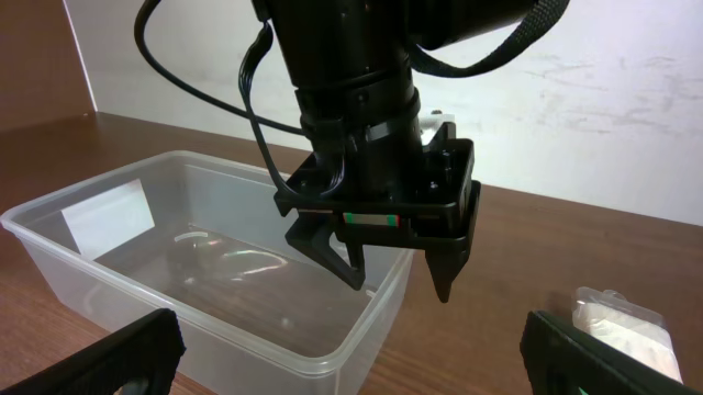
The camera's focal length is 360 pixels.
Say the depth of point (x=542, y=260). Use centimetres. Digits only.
42.0

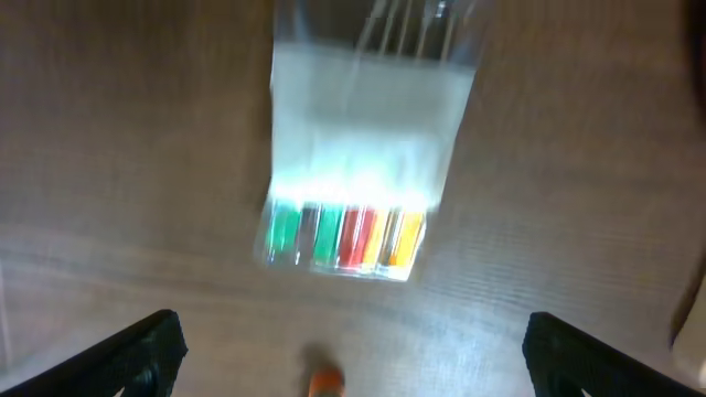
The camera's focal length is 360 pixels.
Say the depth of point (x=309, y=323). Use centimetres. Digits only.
17.9

